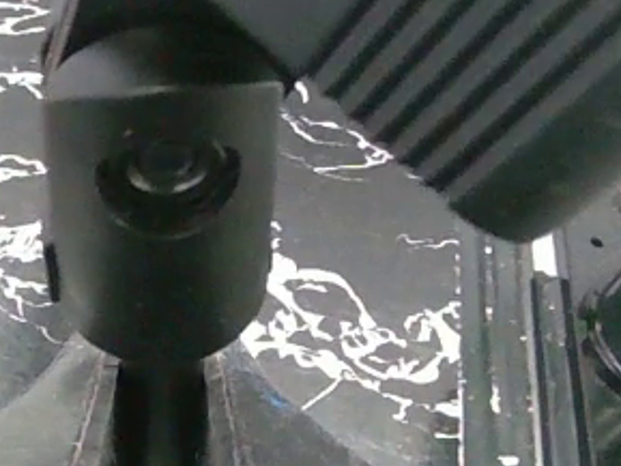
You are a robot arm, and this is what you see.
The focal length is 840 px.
Estimate how far from the lens the surface at [140, 273] is. A rough figure will do.
0.09 m

I'd like the distance from the camera to the surface at [334, 271]. A rough figure will do.
0.37 m

In three-dimensional space, how far apart are the surface at [140, 273] and the surface at [220, 308]? A rough figure will do.
0.01 m

camera to the surface at [95, 179] distance pls
A rough figure will do.
0.08 m

